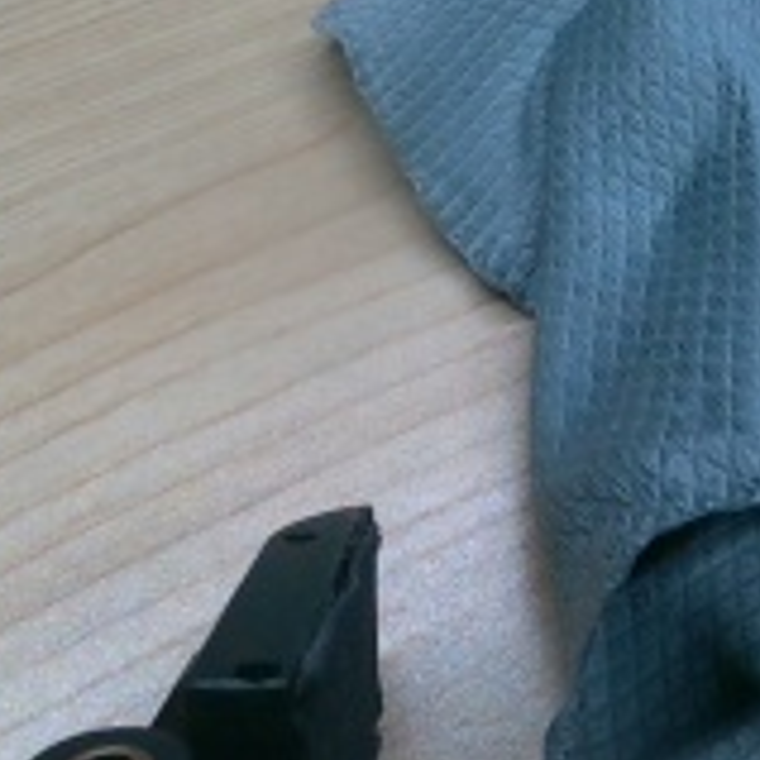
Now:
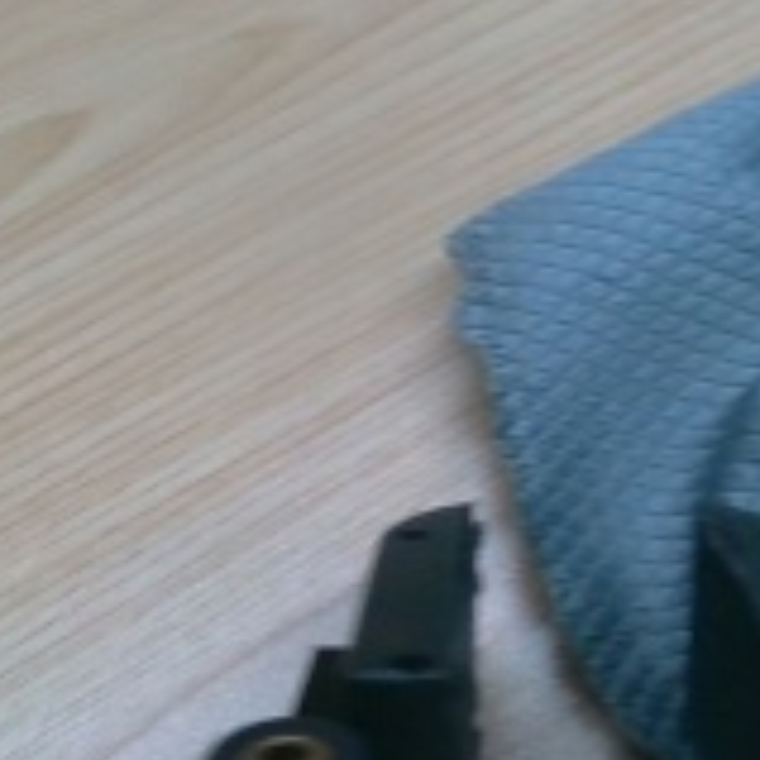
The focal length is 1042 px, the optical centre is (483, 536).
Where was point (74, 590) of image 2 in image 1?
[93, 140]
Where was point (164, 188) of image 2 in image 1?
out of view
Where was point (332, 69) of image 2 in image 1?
out of view
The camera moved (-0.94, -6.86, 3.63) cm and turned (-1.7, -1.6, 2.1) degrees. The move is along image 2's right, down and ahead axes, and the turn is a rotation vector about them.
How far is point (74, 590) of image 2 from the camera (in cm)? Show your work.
Match in image 1: (93, 140)
Lens distortion: small
Without the rotation = (93, 140) rotated by (1.7, 1.6, -2.1) degrees = (107, 123)
Disparity in y = 123 - 590 = -467 px
Pixels from centre = 123 - 536 = -413 px
Depth = (focal length * move down - pixels from centre * move ahead) / disparity = (1042 * (-6.86) - (-413) * 3.63) / (-467) = (-7148.12 - (-1499.19)) / (-467) = -5648.93 / (-467) = 12.1 cm
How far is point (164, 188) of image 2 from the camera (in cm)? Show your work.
Match in image 1: out of view, so can't triangulate
Estimated depth ~ 15.3 cm
